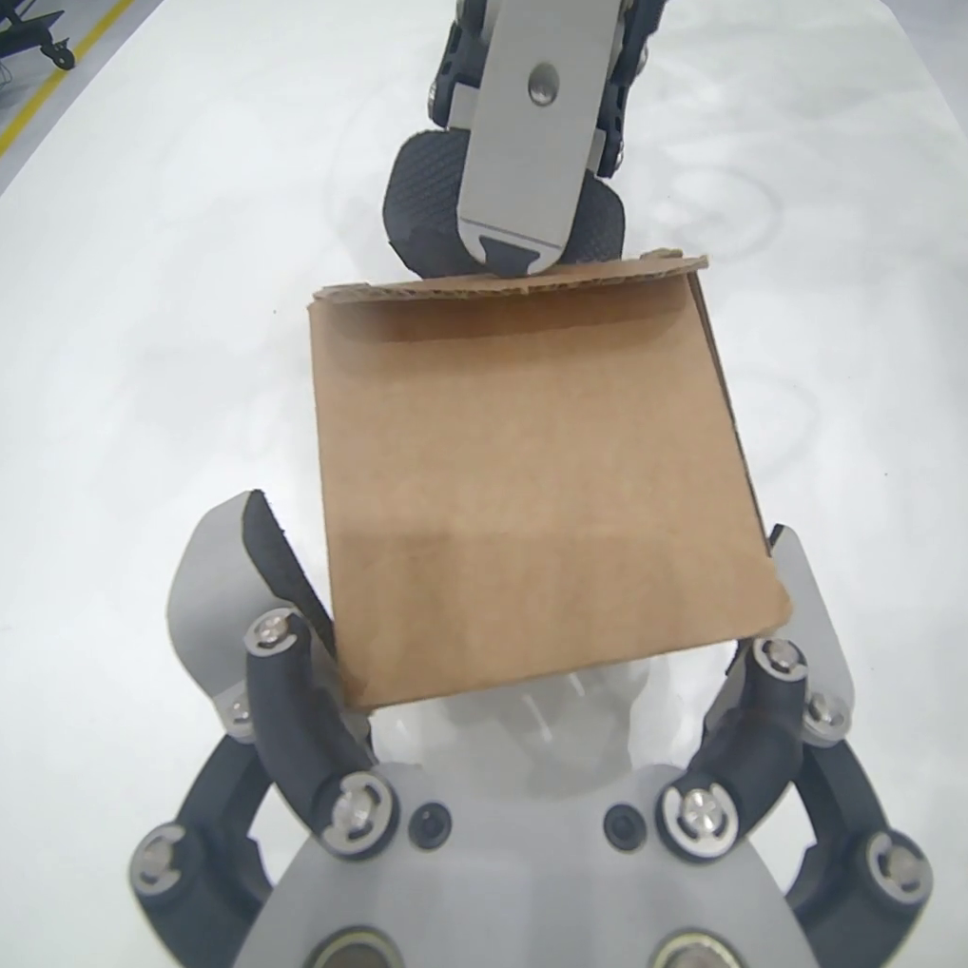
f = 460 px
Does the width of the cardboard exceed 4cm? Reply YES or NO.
YES
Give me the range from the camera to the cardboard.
8.7cm
